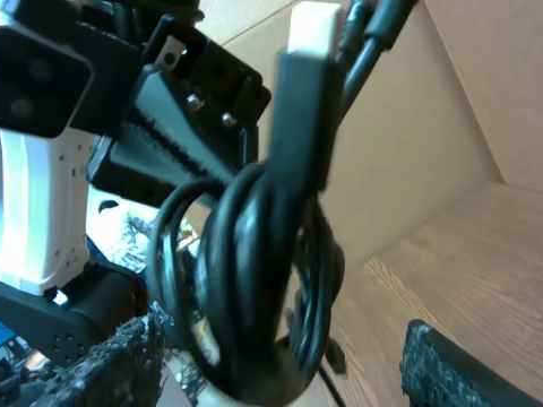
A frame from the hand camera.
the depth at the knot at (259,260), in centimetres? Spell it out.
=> nine centimetres
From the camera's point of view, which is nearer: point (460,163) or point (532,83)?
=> point (532,83)
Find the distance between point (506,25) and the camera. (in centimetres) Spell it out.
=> sixty-two centimetres
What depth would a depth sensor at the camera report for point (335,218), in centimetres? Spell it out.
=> ninety-nine centimetres
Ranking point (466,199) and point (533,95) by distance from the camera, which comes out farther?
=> point (466,199)
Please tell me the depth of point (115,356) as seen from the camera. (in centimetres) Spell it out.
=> seven centimetres
